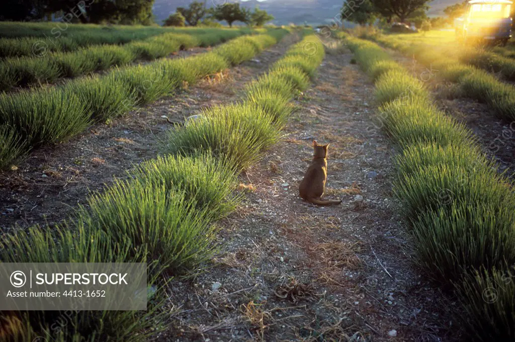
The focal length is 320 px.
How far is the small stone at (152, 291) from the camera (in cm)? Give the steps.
Edges: (149, 284), (149, 300)
Physical size ≈ 8.7 cm
Size in the image = 300 - 284 = 16 px
Distance = focal length * physical size / size in the image = 320 * 8.7 / 16 = 174.0 cm
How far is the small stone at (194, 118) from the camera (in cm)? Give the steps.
Edges: (185, 120), (203, 115)
Physical size ≈ 25.6 cm
Size in the image = sqrt((203 - 185)^2 + (120 - 115)^2) = 19 px
Distance = focal length * physical size / size in the image = 320 * 25.6 / 19 = 431.2 cm
